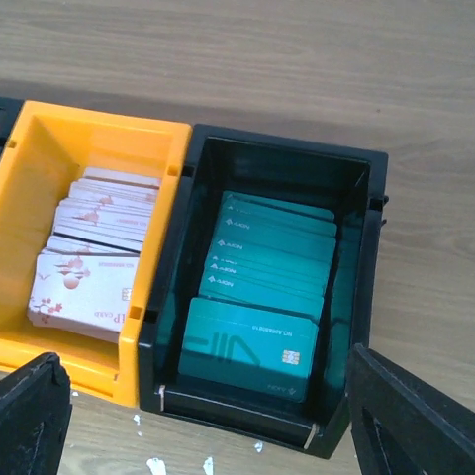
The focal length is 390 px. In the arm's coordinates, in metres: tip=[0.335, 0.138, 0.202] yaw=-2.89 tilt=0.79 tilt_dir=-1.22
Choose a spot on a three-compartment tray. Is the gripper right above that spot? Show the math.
Three-compartment tray: pixel (176, 157)
Spot straight below the gripper: (234, 369)
Gap right in the image ≈ -0.029 m
Gap up in the image ≈ 0.125 m
Image right, in the arm's axes = (cos(yaw), sin(yaw)) = (cos(-2.89), sin(-2.89)) = (-0.969, -0.249)
Image up, in the arm's axes = (-sin(yaw), cos(yaw)) = (0.249, -0.969)
Move = gap right × image right + gap up × image up = -0.029 × (-0.969, -0.249) + 0.125 × (0.249, -0.969) = (0.059, -0.114) m
Goal = tip + move = (0.335, 0.138) + (0.059, -0.114) = (0.394, 0.024) m
Length of the move = √(0.059² + (-0.114)²) = 0.128 m
Lined up (within 0.02 m)? 0.128 ≥ 0.02, so no
